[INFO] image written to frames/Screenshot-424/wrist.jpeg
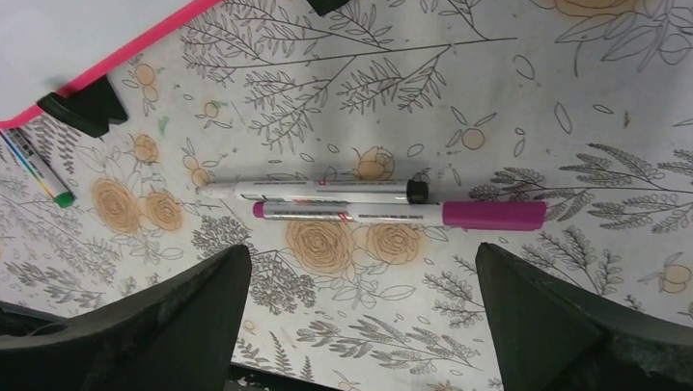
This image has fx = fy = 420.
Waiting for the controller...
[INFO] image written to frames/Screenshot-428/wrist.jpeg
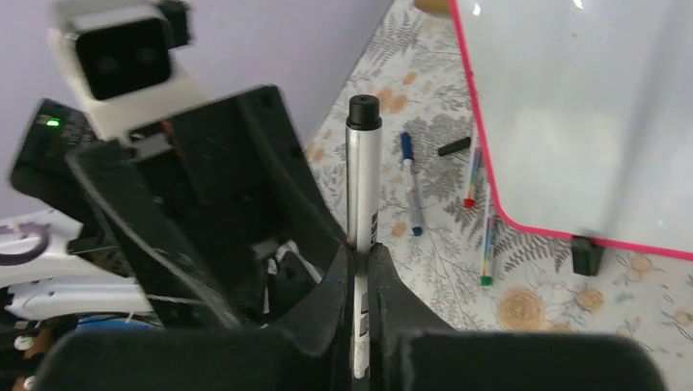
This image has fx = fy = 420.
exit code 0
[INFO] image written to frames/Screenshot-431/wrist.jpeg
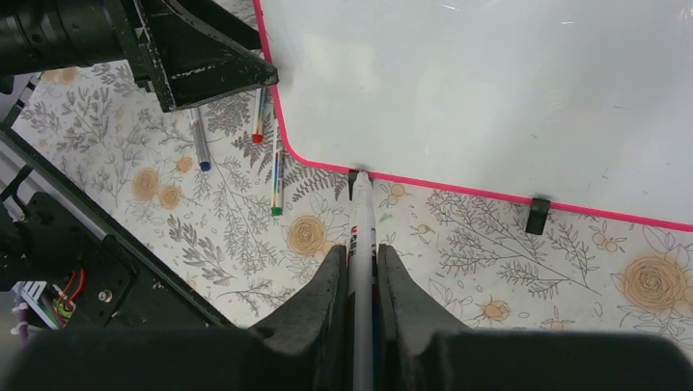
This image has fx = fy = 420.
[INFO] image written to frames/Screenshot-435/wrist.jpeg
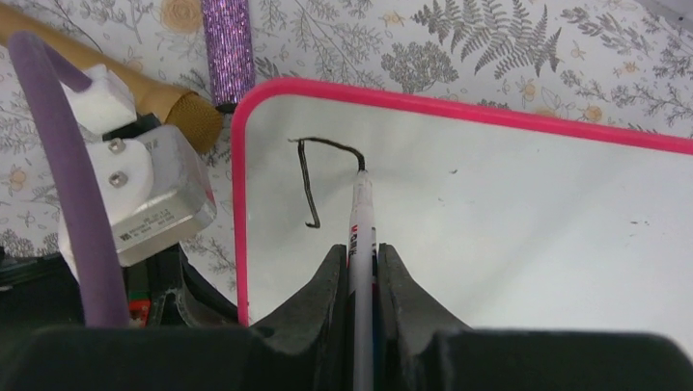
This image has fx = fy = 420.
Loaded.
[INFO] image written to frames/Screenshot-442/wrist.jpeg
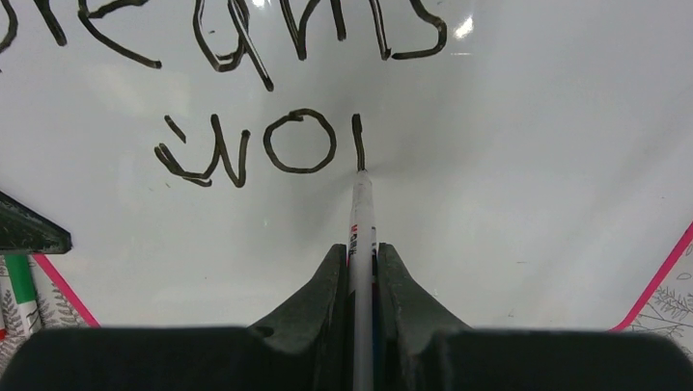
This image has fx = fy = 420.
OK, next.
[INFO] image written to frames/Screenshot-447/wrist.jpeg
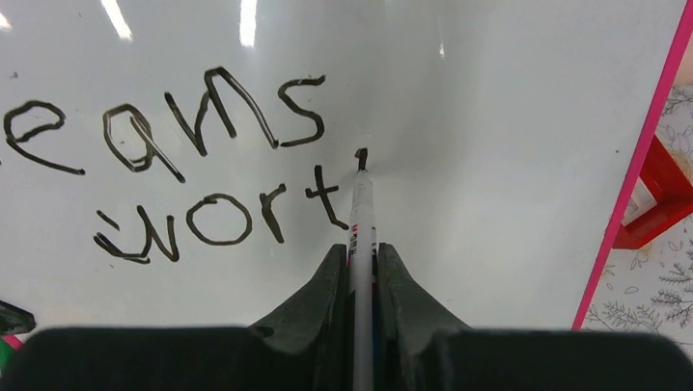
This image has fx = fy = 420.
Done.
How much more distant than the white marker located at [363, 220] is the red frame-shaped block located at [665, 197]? 17cm.
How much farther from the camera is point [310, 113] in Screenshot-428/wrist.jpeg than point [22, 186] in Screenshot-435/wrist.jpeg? 43cm.
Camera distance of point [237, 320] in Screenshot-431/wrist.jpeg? 41cm.
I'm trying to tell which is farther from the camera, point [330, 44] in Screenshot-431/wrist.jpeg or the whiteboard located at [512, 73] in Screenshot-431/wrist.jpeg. Point [330, 44] in Screenshot-431/wrist.jpeg.
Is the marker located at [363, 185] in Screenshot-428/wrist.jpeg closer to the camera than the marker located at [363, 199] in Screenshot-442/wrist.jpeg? Yes.
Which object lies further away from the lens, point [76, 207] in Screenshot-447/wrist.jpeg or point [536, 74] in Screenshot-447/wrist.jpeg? Point [76, 207] in Screenshot-447/wrist.jpeg.
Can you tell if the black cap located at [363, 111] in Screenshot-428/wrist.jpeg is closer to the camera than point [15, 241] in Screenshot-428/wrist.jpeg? Yes.
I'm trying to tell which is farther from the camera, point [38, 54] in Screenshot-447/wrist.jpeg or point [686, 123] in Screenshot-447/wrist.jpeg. Point [686, 123] in Screenshot-447/wrist.jpeg.
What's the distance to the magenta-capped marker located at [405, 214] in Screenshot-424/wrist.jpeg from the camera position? 19cm.
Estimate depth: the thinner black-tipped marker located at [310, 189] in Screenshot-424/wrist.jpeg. 20cm.
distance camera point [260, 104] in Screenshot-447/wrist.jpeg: 17cm.
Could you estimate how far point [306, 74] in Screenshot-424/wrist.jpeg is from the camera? 19cm.
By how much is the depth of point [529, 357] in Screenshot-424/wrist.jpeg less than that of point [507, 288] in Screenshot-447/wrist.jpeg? 14cm.
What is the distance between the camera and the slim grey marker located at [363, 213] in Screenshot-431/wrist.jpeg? 15cm.
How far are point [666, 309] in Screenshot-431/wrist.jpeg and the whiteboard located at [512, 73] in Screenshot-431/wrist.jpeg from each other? 21cm.
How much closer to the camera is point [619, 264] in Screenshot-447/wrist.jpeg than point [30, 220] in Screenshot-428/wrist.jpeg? 5cm.
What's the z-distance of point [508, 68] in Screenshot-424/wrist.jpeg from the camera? 16cm.
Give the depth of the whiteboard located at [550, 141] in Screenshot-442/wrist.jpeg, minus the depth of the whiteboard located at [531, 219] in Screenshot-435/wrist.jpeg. -4cm.
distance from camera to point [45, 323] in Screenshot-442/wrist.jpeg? 31cm.
